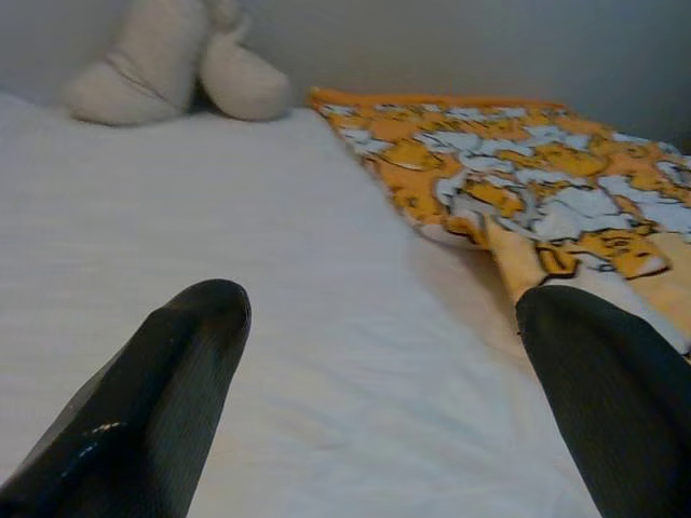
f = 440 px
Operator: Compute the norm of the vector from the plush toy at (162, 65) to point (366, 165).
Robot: I'd say 49.4cm.
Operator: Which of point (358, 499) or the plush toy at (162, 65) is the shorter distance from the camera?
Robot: Looks like point (358, 499).
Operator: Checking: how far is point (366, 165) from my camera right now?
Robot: Approximately 78.5cm.
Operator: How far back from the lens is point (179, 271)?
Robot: Somewhere near 47.7cm.
